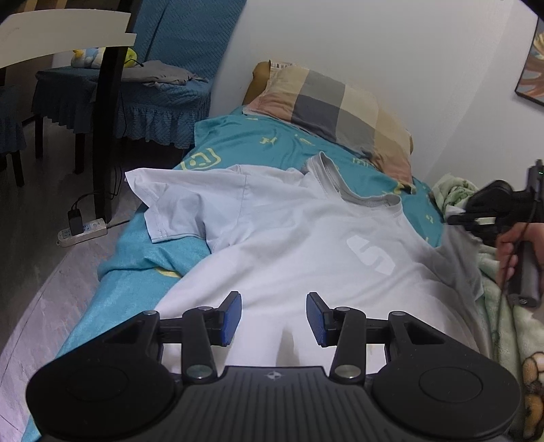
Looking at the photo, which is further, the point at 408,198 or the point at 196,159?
the point at 408,198

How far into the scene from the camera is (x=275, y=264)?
0.253m

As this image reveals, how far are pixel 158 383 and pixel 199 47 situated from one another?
1.278 meters

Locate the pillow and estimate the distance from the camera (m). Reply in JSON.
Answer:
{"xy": [340, 112], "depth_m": 0.866}

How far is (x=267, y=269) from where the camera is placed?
0.244 meters

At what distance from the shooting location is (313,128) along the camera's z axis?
81.7 cm

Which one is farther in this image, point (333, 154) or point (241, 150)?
point (333, 154)

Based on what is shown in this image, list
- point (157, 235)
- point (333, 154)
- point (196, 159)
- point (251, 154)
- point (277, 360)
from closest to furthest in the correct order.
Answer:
point (277, 360) < point (157, 235) < point (196, 159) < point (251, 154) < point (333, 154)

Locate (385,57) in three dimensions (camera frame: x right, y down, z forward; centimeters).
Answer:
(54.2, -88.1, 93.0)

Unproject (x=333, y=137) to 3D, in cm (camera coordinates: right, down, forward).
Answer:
(20.6, -35.0, 83.2)

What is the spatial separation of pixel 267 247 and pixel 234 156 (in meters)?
0.293

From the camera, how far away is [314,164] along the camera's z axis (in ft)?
1.529

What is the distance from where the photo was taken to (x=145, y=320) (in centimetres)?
8.4

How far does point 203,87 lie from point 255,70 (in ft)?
0.887

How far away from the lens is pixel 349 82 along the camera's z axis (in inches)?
40.53

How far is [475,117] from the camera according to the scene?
37.62 inches

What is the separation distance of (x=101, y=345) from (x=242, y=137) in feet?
1.862

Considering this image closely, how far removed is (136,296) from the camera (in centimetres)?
20.7
